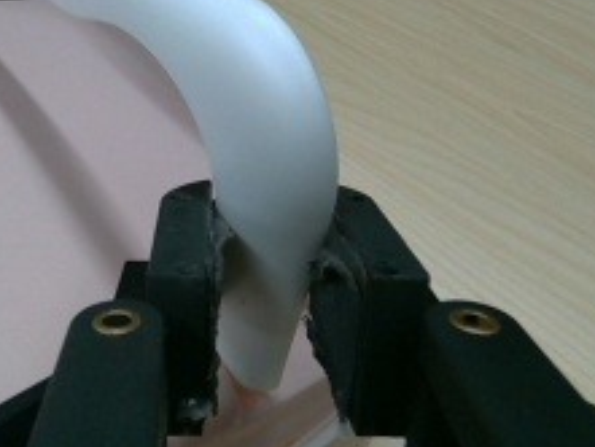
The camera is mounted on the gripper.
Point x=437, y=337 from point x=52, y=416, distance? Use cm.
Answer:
4.4 centimetres
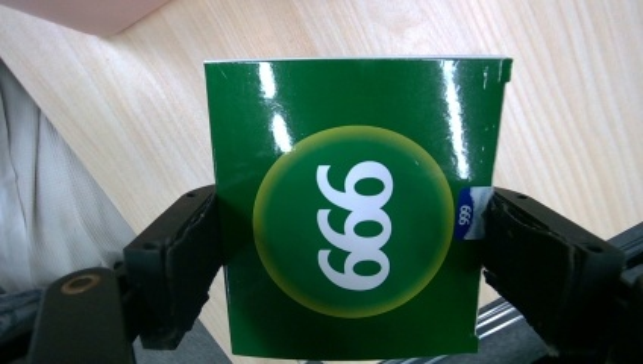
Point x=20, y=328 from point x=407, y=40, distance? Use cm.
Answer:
42.0 centimetres
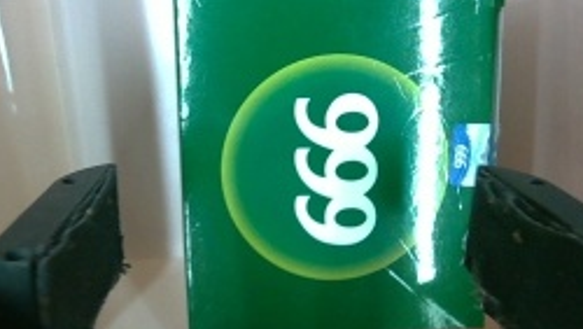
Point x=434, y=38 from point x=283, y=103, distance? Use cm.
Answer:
3.8 centimetres
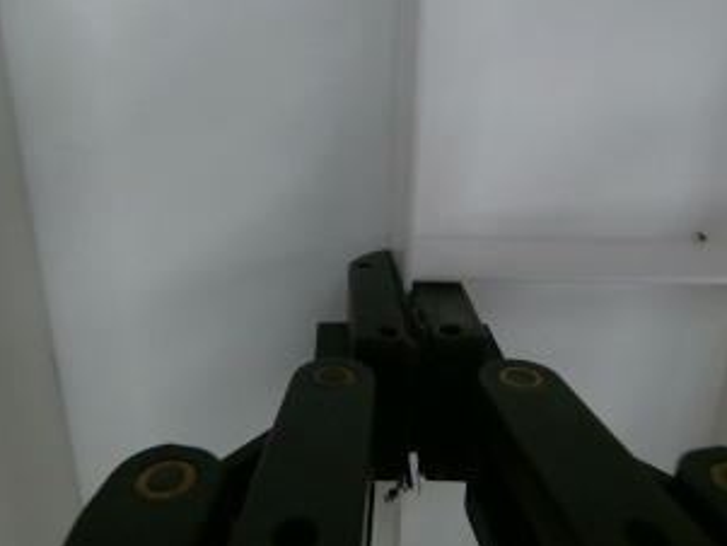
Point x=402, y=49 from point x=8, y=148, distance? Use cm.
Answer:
7.7 centimetres
